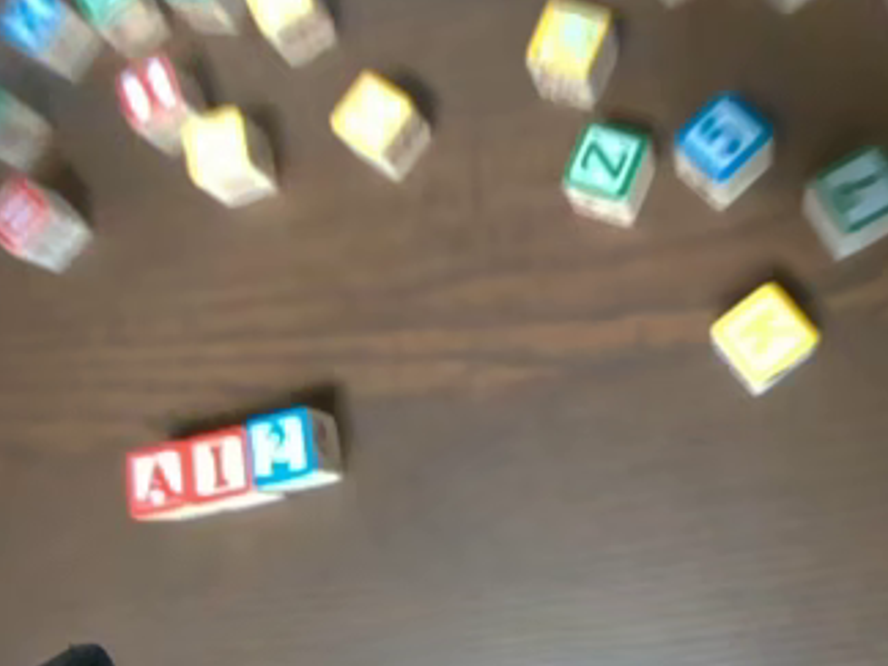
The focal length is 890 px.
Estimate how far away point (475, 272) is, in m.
0.416
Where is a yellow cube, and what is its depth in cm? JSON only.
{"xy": [294, 23], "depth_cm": 43.3}
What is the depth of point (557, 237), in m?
0.411
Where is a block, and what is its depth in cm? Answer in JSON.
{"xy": [763, 333], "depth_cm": 35.2}
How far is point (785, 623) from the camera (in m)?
0.359
